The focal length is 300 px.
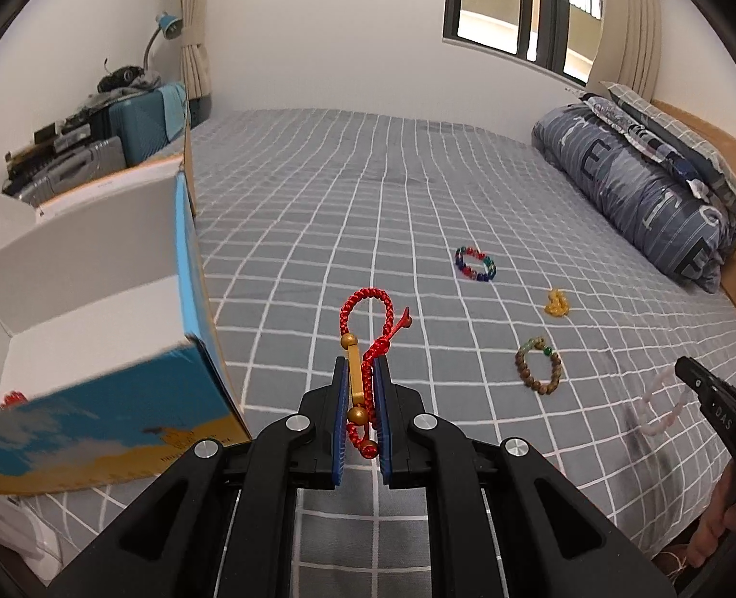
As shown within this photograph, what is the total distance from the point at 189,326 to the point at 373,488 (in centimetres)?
14.9

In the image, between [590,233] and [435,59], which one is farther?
[435,59]

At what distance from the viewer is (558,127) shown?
2.743 feet

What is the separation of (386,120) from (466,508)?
119.2 cm

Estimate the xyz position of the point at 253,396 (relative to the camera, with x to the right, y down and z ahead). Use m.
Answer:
(-0.087, 0.075, 0.207)

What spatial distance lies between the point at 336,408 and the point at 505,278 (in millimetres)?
341

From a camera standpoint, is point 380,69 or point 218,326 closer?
point 218,326

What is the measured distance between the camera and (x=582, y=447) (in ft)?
0.597

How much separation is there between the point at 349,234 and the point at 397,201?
17.6 centimetres

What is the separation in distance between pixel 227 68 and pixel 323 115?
515 millimetres

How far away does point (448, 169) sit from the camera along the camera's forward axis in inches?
29.21

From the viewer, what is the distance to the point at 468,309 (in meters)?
0.304

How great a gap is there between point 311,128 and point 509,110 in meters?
0.828

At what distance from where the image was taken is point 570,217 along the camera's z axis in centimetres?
63.3

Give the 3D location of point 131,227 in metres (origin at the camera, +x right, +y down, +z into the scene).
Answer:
(-0.248, -0.075, 0.231)

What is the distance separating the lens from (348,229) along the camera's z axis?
41.7 cm

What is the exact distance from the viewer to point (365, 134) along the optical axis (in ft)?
2.871

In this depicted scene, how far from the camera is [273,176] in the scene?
1.919ft

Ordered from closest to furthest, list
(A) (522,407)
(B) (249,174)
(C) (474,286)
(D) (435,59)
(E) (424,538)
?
1. (E) (424,538)
2. (A) (522,407)
3. (C) (474,286)
4. (B) (249,174)
5. (D) (435,59)

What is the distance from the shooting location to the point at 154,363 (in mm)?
93

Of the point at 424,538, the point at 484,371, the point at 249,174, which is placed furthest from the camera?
the point at 249,174

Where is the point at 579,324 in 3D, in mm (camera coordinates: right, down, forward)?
(268, 32, 303)

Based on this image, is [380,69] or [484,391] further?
[380,69]
